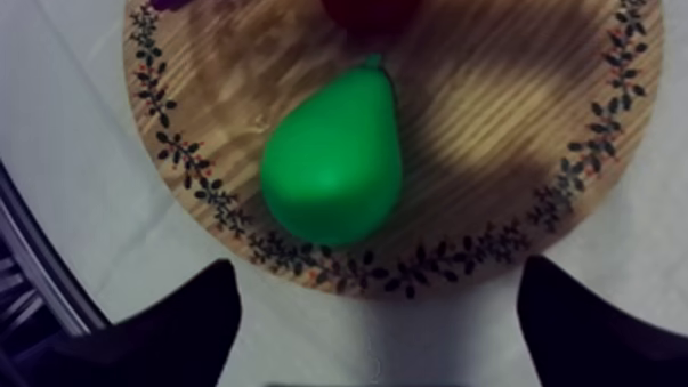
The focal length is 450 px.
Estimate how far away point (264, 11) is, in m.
0.225
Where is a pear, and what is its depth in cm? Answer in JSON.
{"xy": [331, 163], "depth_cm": 17.6}
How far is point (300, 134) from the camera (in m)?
0.181
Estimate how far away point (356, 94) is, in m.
0.194
